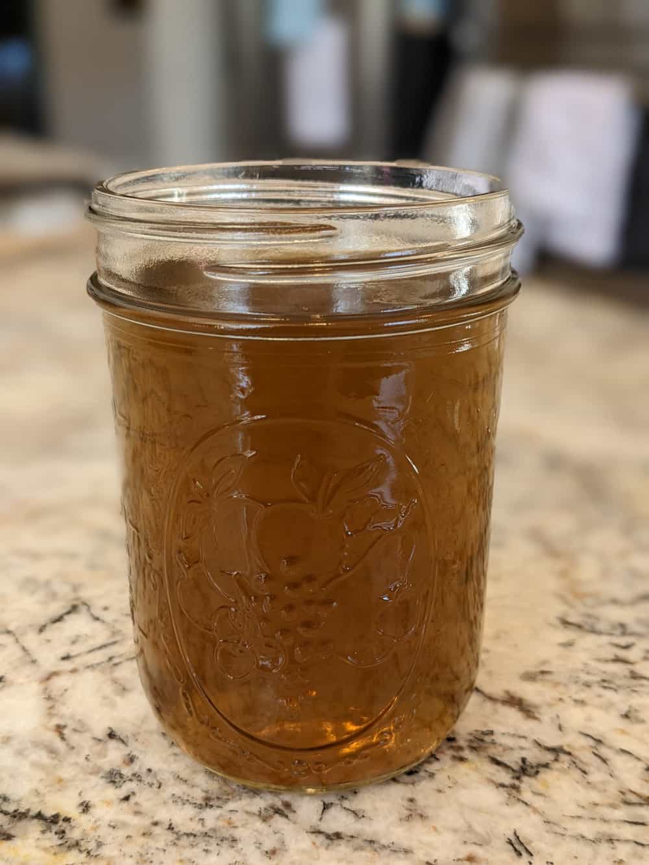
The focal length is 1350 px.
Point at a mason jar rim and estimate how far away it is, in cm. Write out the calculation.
Location: (290, 190)
Edge pixels: (93, 197), (501, 183)
Size in the image = sqrt((501 - 93)^2 + (197 - 183)^2) = 408 px
True size: about 7.4 cm
Distance = focal length * true size / size in the image = 1350 * 7.4 / 408 = 24.5 cm
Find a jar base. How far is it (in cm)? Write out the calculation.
Location: (311, 787)
Edge pixels: (191, 758), (440, 743)
Size in the image = sqrt((440 - 191)^2 + (758 - 743)^2) = 249 px
True size: about 4.1 cm
Distance = focal length * true size / size in the image = 1350 * 4.1 / 249 = 22.2 cm
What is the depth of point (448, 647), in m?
0.225
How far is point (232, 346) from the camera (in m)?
0.199
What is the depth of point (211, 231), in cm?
19.7
